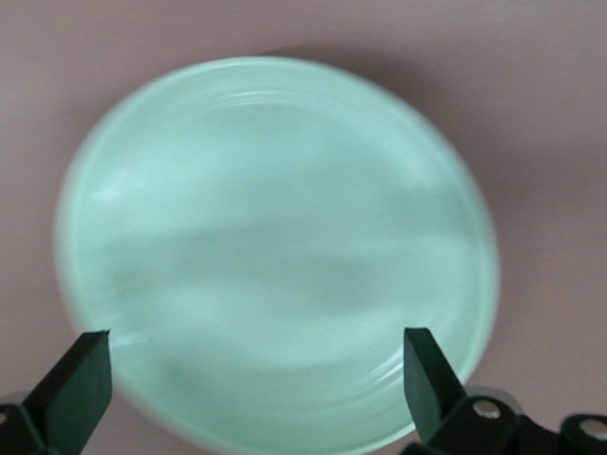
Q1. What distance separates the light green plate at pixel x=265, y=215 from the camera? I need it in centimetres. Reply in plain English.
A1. Roughly 23.9 cm.

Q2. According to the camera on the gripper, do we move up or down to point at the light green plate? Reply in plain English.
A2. The gripper should go up.

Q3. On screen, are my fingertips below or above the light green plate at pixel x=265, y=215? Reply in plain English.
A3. The fingertips appear below the light green plate at pixel x=265, y=215 in the camera image.

